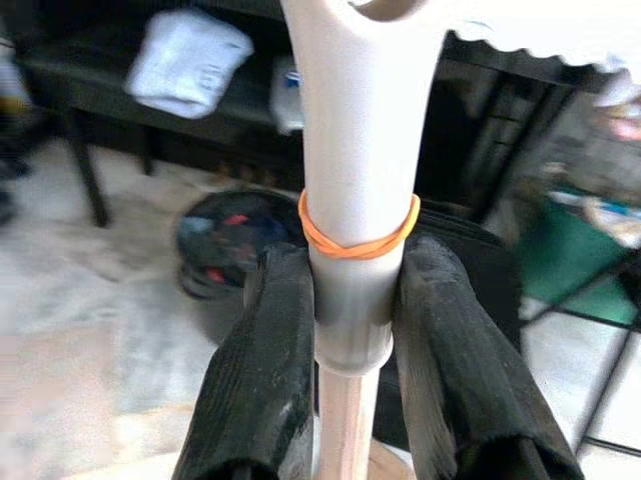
From the camera's viewpoint, the closer of the spot at column 627, row 136 and the spot at column 35, row 359 is the spot at column 35, row 359.
From the viewpoint of this photo, the spot at column 608, row 120 is 100.4 centimetres away.
Comparing the spot at column 334, row 110 with the spot at column 345, row 384, the nearer to the camera is the spot at column 334, row 110.
The Euclidean distance from the spot at column 334, row 110 to the spot at column 35, row 359 measures 98.6 centimetres.
The distance from the spot at column 345, row 384 to the spot at column 608, row 120 is 118.3 centimetres.
Measured in 3D, the distance from the spot at column 410, row 26 to the spot at column 257, row 322 is 5.0 centimetres.
The spot at column 410, row 26 is at a depth of 5.6 centimetres.
